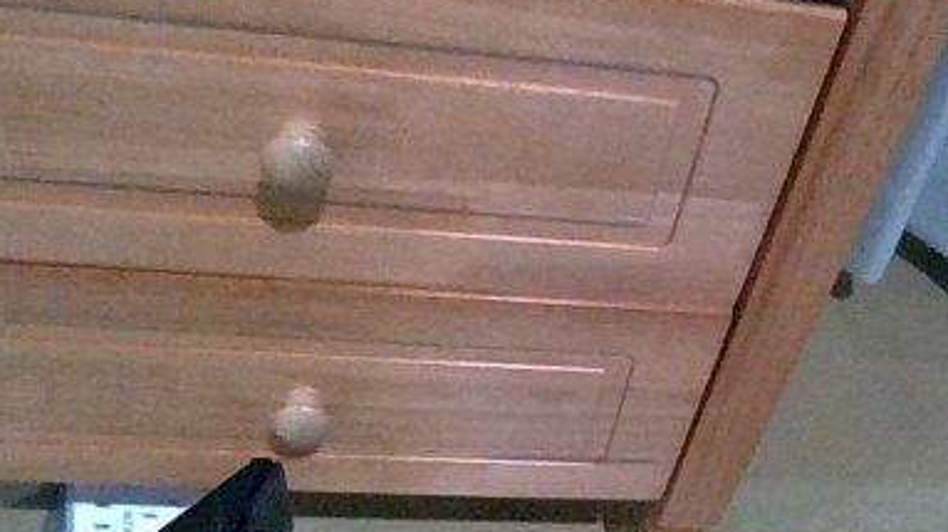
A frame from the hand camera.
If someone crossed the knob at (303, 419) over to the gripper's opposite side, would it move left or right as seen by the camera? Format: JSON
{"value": "right"}
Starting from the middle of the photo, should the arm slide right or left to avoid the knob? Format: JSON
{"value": "right"}
